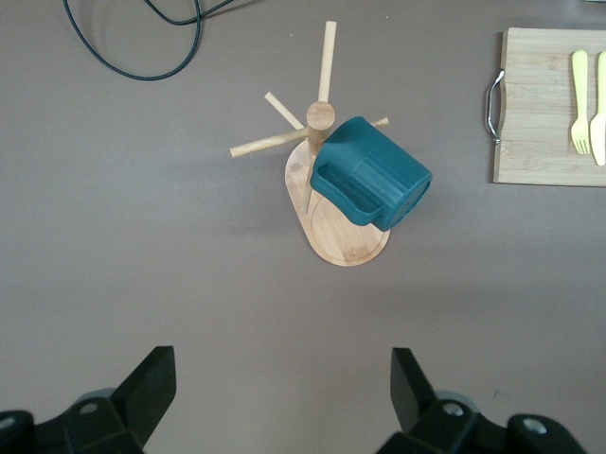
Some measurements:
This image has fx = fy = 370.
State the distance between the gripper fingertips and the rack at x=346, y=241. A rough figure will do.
about 0.44 m

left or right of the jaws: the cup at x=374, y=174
right

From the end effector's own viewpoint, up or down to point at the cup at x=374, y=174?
up

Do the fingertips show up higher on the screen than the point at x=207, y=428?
yes

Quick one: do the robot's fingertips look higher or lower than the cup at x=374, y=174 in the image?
lower

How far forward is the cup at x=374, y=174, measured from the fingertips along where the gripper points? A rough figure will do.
about 0.18 m

